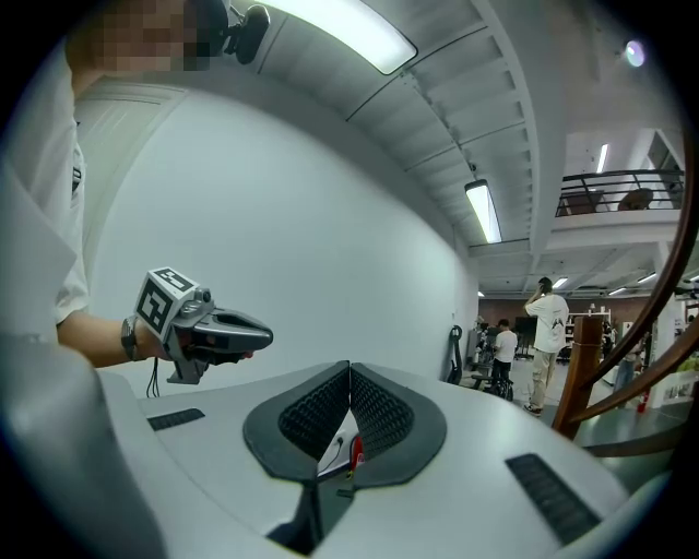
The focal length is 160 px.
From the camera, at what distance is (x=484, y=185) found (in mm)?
950

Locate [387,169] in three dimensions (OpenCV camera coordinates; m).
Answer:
(0.319, -0.957, 1.234)

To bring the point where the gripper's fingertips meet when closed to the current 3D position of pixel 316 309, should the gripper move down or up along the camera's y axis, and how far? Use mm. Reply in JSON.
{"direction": "down", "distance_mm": 86}

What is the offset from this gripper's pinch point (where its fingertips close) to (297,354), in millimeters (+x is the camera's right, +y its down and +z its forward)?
(-240, 292, 619)

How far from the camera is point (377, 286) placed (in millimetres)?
1080

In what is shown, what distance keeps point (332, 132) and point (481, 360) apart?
3.971m

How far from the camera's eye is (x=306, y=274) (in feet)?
2.546

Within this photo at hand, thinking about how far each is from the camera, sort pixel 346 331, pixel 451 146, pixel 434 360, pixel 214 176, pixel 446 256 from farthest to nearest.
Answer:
pixel 446 256 > pixel 434 360 > pixel 451 146 > pixel 346 331 > pixel 214 176

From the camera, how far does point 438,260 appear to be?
1754mm

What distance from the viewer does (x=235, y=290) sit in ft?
1.899

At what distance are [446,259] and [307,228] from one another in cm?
183.8

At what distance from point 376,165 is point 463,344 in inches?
118.92

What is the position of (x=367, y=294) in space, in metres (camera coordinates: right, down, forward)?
(0.111, 0.080, 1.022)

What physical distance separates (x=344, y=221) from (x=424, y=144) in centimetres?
105.1

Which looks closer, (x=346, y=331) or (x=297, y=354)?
(x=297, y=354)

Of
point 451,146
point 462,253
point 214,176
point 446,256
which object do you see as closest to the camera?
point 214,176

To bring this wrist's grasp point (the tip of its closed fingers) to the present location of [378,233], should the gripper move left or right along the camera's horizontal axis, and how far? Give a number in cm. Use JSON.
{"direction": "right", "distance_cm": 20.7}

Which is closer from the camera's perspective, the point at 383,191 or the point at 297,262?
the point at 297,262

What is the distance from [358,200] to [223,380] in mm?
1202

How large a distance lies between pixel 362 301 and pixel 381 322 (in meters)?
0.238

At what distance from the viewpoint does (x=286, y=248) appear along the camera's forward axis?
719 millimetres

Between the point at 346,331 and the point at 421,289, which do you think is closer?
the point at 346,331

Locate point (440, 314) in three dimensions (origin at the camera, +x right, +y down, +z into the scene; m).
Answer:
(1.054, 0.388, 1.753)

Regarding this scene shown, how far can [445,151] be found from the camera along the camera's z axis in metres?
1.088

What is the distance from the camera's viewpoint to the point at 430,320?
1.580 metres

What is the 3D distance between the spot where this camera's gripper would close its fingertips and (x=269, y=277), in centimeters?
65.9

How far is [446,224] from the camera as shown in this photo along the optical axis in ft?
6.652
